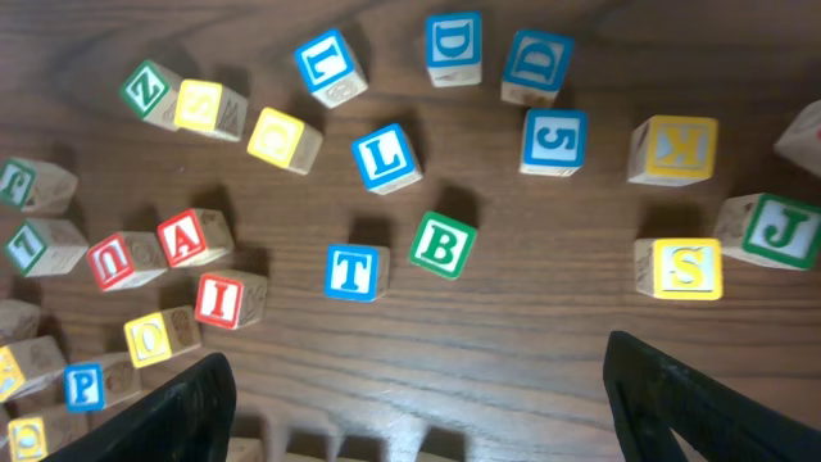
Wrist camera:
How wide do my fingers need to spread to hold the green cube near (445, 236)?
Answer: 1.2 inches
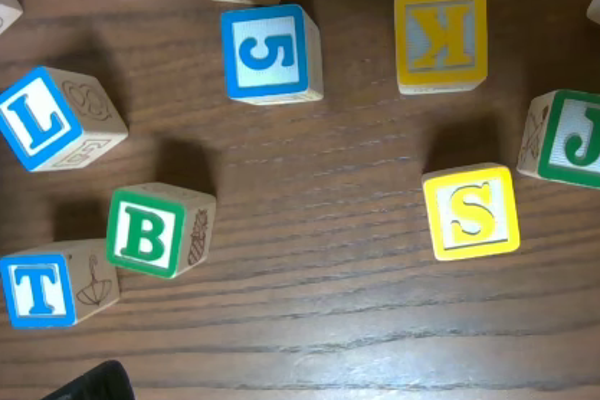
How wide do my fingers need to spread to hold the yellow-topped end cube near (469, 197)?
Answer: 1.2 inches
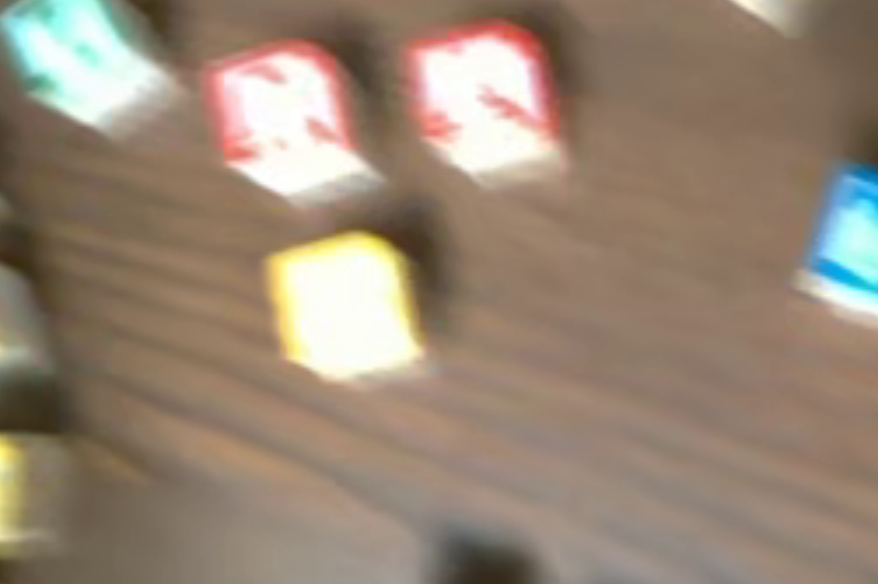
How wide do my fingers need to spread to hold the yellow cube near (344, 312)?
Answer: 1.4 inches
